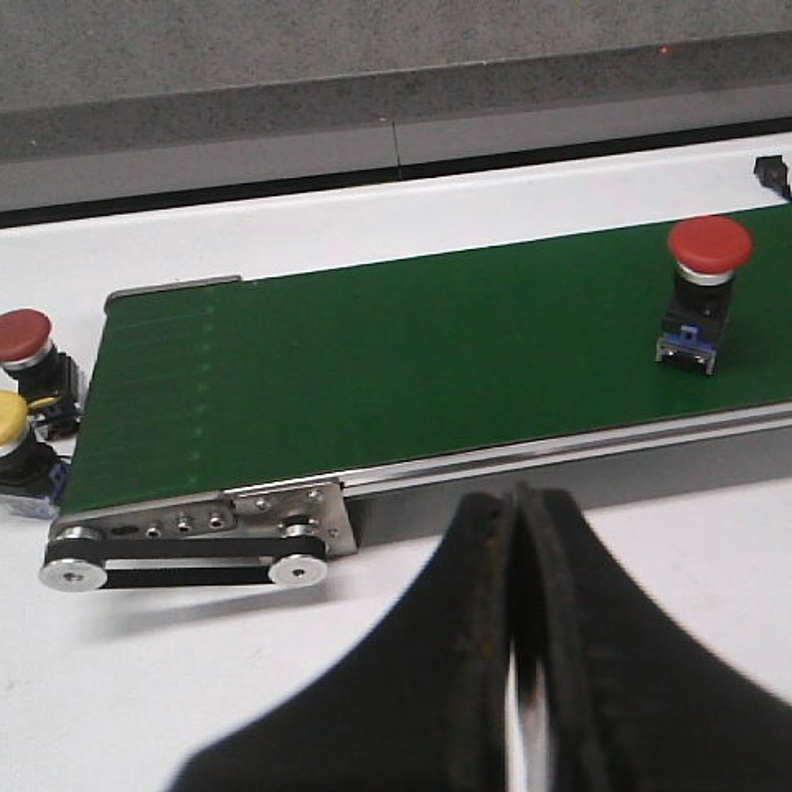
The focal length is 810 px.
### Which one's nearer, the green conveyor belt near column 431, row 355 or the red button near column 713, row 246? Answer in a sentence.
The red button is closest.

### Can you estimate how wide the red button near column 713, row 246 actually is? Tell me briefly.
Around 0.037 m across.

